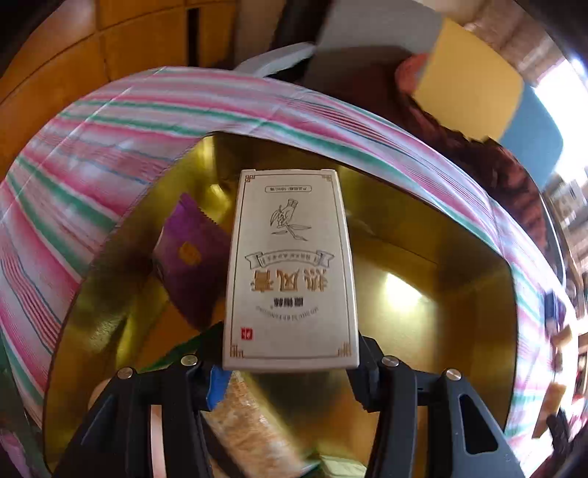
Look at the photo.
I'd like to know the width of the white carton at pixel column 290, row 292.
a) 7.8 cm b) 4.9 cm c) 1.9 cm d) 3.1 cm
b
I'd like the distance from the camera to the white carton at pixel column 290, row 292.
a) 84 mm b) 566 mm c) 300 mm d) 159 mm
a
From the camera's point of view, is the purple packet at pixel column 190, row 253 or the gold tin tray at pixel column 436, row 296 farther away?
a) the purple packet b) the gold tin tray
b
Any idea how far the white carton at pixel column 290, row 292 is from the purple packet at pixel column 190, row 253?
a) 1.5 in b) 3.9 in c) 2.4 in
c
